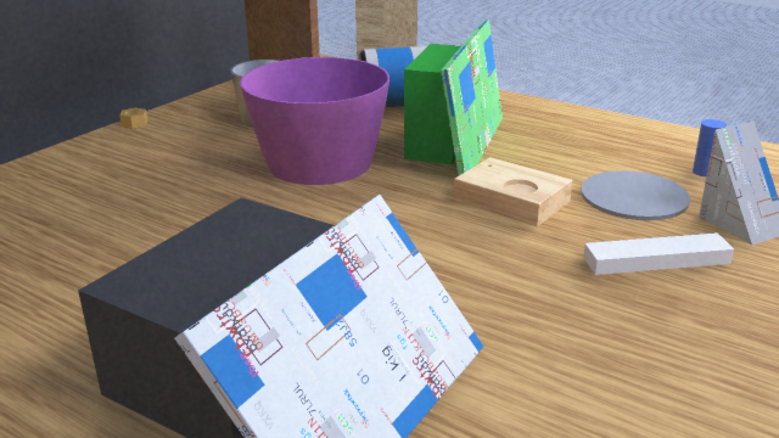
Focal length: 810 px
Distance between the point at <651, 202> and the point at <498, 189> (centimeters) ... 14
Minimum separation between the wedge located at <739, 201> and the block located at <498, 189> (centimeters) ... 11
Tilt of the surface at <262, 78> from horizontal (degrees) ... 81
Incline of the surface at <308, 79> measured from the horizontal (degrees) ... 79
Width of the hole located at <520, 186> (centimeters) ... 3
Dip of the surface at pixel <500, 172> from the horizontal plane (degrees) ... 0
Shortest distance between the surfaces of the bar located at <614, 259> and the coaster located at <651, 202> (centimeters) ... 5
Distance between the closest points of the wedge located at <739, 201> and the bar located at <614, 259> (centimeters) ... 3
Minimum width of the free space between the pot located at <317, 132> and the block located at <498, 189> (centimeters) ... 9
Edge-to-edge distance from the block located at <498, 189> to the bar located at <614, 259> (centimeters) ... 6
